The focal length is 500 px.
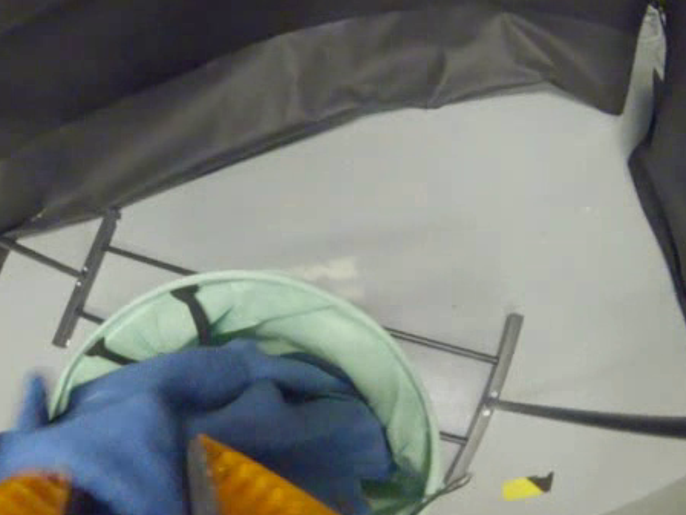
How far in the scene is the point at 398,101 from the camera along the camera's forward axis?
3.297 feet

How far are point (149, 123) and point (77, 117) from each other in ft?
0.54

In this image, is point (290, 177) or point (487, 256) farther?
point (290, 177)

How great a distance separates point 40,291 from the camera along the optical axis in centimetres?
83.4

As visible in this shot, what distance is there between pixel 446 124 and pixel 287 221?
41.6 centimetres

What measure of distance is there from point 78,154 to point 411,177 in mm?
705

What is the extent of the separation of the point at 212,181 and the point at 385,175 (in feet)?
1.23

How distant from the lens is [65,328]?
79.4cm

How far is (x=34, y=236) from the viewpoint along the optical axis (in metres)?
0.98

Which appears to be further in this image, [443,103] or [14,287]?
[443,103]

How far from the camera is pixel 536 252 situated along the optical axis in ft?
2.90

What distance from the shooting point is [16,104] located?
67.5cm

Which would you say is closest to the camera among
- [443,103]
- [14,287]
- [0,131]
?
[0,131]

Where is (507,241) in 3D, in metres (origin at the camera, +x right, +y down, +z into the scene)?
(0.320, -0.032, 0.899)

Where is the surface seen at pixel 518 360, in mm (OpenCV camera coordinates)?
(323, 193, 811)

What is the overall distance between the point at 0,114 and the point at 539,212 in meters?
1.03

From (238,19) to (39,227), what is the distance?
2.295 feet

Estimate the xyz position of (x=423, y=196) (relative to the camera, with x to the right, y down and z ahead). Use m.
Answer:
(0.164, -0.129, 0.957)

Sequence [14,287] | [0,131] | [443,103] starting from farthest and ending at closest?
[443,103], [14,287], [0,131]

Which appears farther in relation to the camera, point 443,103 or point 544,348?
point 443,103

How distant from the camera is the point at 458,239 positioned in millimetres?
916

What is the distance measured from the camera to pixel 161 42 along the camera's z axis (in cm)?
70.9

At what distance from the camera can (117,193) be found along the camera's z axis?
100.8 centimetres
